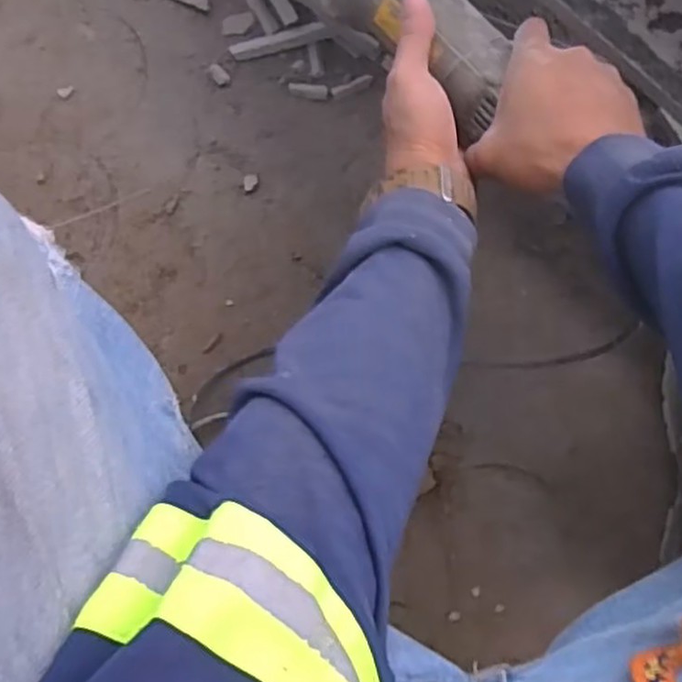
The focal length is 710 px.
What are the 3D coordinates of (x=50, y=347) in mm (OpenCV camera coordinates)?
(-99, 2, 251)

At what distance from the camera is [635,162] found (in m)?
0.319

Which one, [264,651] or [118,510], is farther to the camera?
[118,510]

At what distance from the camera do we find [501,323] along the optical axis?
683 mm

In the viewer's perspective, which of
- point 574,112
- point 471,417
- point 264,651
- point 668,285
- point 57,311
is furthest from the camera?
point 471,417

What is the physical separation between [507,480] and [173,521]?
1.516 ft

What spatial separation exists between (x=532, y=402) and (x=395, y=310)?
36.6cm

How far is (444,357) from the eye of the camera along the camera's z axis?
0.367 meters

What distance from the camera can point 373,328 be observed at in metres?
0.333

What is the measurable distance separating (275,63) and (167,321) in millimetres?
287

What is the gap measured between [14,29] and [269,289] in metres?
0.393

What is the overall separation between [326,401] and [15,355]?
0.407 ft

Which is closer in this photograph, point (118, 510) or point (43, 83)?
point (118, 510)

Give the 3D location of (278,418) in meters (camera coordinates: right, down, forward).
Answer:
(-0.026, 0.032, 0.307)

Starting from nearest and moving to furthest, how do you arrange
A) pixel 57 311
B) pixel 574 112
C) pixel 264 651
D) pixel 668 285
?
1. pixel 264 651
2. pixel 57 311
3. pixel 668 285
4. pixel 574 112

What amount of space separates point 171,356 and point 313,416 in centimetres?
42.9

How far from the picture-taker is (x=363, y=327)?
0.333m

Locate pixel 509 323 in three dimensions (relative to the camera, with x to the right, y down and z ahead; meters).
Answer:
(0.163, -0.018, 0.682)

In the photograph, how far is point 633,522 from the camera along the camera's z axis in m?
0.640

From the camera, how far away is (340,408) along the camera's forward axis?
0.309m

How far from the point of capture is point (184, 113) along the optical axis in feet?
2.380

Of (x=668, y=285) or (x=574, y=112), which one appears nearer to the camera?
(x=668, y=285)

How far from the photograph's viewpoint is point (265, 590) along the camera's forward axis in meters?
0.240
